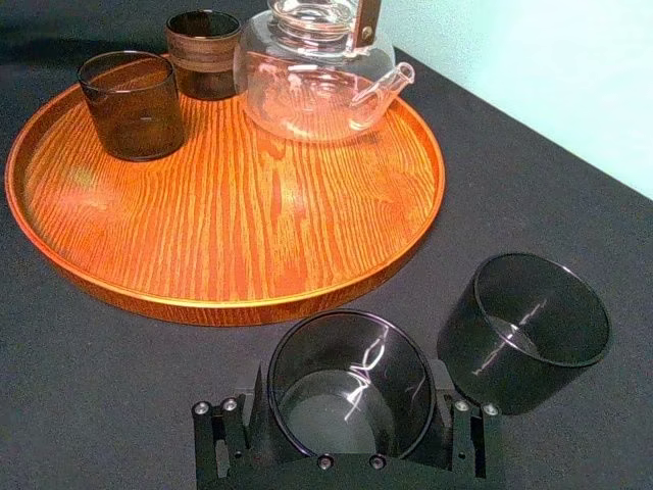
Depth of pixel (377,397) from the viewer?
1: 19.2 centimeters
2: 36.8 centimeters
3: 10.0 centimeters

1

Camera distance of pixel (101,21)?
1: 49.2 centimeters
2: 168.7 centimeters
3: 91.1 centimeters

1

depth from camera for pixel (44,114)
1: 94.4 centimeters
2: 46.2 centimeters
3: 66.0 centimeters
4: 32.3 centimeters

4

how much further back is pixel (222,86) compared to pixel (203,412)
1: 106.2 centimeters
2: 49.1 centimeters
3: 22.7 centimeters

3

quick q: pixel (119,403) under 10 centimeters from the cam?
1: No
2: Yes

1

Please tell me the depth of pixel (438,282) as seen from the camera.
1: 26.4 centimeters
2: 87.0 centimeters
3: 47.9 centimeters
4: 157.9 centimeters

1

